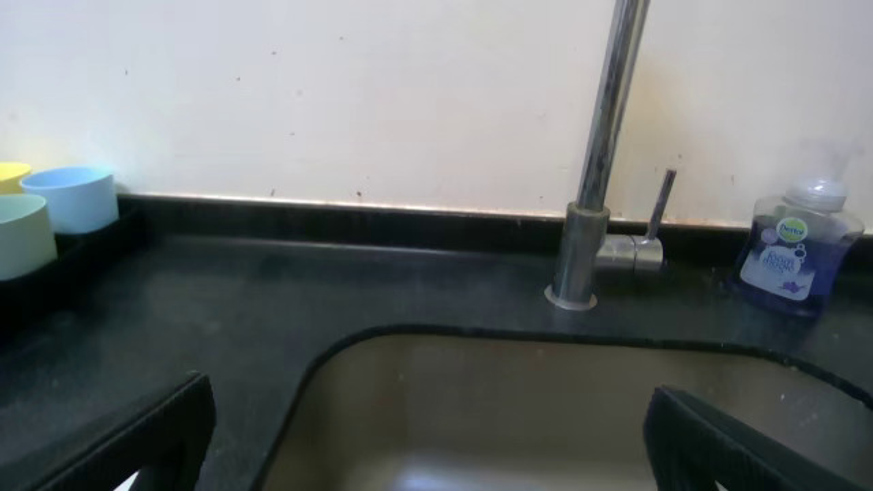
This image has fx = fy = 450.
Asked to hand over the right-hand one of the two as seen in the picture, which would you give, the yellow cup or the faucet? The faucet.
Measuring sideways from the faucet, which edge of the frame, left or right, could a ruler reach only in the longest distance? Left.
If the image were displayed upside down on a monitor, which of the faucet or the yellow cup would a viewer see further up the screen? The faucet.
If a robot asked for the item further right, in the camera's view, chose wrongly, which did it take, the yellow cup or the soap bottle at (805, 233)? The yellow cup.
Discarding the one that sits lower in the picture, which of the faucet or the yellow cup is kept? The yellow cup.
